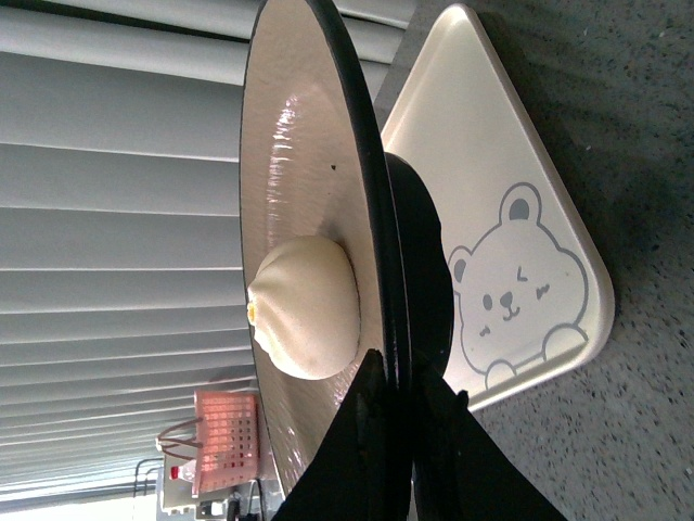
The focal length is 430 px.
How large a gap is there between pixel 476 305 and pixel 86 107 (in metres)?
0.415

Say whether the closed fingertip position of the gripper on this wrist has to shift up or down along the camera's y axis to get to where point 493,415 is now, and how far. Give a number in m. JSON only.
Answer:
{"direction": "down", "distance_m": 0.068}

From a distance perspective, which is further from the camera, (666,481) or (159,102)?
(159,102)

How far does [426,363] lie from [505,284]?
0.174 metres

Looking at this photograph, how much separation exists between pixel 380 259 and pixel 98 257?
26.88 inches

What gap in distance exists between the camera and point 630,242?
0.178 m

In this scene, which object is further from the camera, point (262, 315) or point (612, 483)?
point (612, 483)

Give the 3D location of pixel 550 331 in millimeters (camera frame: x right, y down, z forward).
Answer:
(102, 33, 215)

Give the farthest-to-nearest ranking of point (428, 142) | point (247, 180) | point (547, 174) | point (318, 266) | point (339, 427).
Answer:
point (428, 142) > point (247, 180) > point (547, 174) > point (318, 266) > point (339, 427)

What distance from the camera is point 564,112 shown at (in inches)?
8.38

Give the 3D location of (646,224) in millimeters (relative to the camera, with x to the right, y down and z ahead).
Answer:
(120, -17, 172)

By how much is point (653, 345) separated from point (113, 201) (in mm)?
567

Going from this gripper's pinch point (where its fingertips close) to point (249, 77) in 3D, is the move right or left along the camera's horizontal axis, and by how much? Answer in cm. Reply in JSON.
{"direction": "left", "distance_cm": 5.3}

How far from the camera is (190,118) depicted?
18.03 inches

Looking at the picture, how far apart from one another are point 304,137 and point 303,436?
0.142 metres

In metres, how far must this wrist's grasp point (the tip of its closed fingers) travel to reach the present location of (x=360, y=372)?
0.014

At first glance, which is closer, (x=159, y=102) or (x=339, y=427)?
(x=339, y=427)

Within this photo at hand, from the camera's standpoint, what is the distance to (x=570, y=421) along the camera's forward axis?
0.205 m

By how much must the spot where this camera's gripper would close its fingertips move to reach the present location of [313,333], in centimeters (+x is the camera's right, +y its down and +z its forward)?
(-1.9, 0.1, 5.0)

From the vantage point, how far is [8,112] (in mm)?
407

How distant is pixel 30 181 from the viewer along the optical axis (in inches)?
19.61

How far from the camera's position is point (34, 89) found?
15.94 inches

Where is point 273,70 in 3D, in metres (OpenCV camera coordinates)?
(-0.030, -0.081, 0.177)

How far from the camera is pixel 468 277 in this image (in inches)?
11.20

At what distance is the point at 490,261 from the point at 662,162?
0.110 metres

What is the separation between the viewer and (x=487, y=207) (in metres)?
0.267

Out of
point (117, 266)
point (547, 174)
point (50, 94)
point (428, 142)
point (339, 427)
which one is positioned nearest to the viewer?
point (339, 427)
